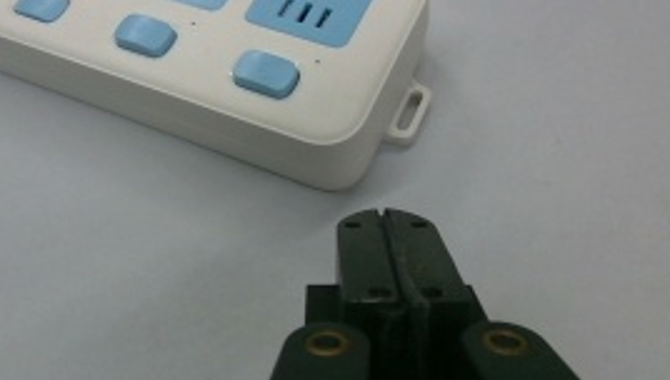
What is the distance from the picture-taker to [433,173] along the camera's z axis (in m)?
0.172

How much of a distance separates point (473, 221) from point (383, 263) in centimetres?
7.9

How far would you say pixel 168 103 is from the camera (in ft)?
0.534

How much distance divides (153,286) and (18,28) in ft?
0.308

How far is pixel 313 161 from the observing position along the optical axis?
0.155m

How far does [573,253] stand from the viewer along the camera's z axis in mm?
156

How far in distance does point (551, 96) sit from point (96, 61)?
0.476 feet

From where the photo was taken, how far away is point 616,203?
0.162 m

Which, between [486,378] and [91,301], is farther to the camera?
[91,301]

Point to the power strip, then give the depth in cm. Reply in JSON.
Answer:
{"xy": [183, 36], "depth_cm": 16.6}

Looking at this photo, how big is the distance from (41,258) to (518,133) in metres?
0.157

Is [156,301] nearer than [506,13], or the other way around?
[156,301]

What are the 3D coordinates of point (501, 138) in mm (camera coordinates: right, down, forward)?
(54, -16, 176)

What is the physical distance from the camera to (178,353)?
0.499ft

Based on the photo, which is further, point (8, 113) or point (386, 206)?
point (8, 113)

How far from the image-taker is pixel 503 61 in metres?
0.190

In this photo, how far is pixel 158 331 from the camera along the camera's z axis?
15.6 centimetres

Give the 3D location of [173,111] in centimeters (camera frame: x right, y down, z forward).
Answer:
(-4.9, -2.4, 16.6)
